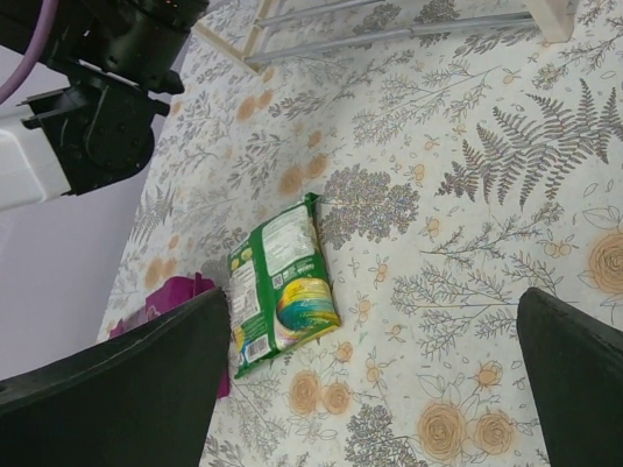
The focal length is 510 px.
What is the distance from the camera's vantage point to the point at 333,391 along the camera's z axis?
43.8 centimetres

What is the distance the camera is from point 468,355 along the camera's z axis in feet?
1.172

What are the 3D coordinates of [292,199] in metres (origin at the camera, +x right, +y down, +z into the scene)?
(-0.018, -0.037, 0.567)

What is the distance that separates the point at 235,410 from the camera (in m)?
0.521

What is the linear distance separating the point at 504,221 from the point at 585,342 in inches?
11.57

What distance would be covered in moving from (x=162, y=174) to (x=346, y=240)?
17.52 inches

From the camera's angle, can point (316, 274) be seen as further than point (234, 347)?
No

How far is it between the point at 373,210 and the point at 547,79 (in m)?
0.188

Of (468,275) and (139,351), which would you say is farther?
(468,275)

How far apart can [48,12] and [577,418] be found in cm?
35.3

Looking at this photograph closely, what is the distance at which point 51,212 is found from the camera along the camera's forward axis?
31.86 inches

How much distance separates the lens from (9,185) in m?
0.352

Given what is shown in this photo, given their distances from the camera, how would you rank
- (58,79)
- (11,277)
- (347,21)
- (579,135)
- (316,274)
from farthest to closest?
(58,79) > (11,277) > (347,21) > (316,274) > (579,135)

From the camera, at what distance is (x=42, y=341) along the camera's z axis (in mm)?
792

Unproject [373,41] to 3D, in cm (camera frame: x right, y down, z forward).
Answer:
(7.0, -21.4, 55.8)

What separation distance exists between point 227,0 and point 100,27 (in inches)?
23.01

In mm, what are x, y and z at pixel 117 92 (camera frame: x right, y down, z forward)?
(-130, -96, 361)

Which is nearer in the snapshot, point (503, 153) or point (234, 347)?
point (503, 153)

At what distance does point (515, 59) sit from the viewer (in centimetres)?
41.1

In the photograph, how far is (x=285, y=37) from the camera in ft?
2.292

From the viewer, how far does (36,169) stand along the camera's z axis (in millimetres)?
355

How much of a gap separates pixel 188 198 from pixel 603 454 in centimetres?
70.0

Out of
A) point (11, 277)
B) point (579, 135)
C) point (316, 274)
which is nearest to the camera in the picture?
point (579, 135)
